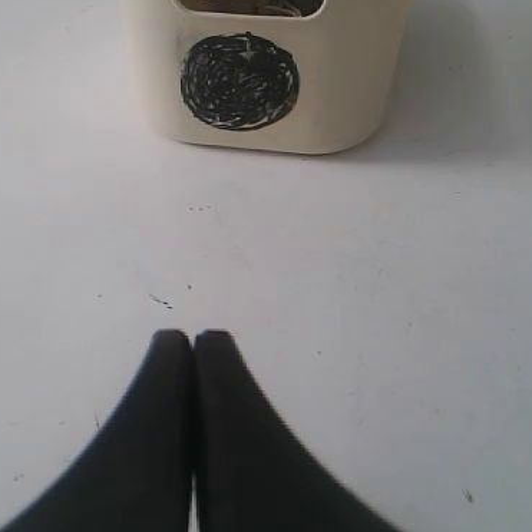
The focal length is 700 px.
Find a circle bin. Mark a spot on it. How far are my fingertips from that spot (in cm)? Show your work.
Where the fingertips would meet: pixel (192, 381), depth ≈ 12.0 cm
Circle bin: pixel (294, 85), depth ≈ 38.5 cm
Ahead = object depth − fingertip depth = 38.5 − 12.0 = 26.5 cm
Right of the fingertips ≈ 5.9 cm
Down from the fingertips ≈ -9.1 cm
Straight-line distance = √(ahead² + right² + down²) = √(26.5² + 5.9² + (-9.1)²) = 28.6 cm
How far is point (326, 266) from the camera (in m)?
0.35
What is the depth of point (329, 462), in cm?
26.7
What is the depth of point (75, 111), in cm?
47.6
